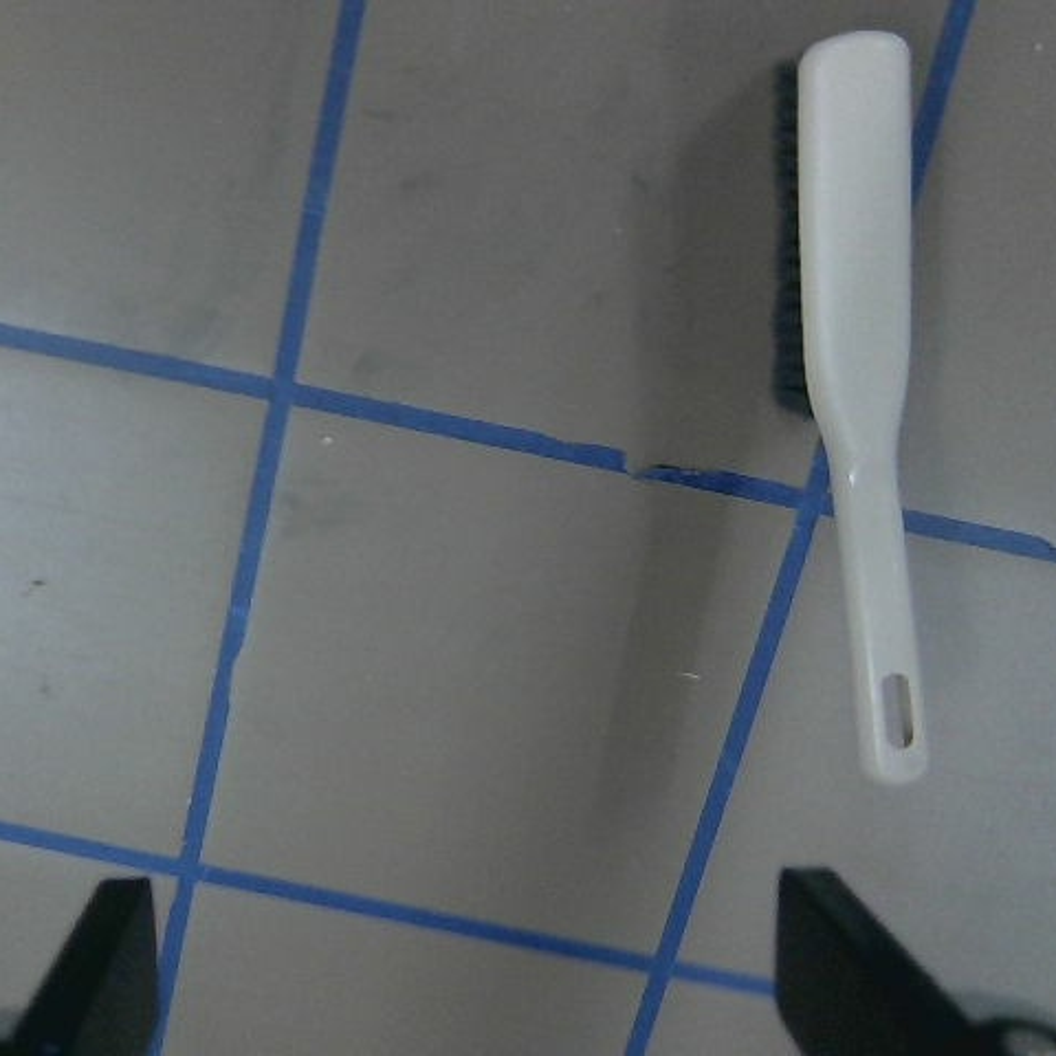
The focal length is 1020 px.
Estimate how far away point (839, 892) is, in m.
0.137
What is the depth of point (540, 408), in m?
0.443
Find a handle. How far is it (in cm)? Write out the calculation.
Location: (867, 489)
Opposite edges: (849, 626), (910, 620)
Span in the image = sqrt((910 - 849)^2 + (626 - 620)^2) = 61 px
Real span ≈ 2.4 cm
Depth = focal length * real span / span in the image = 1020 * 2.4 / 61 = 40.1 cm
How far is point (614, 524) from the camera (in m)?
0.454
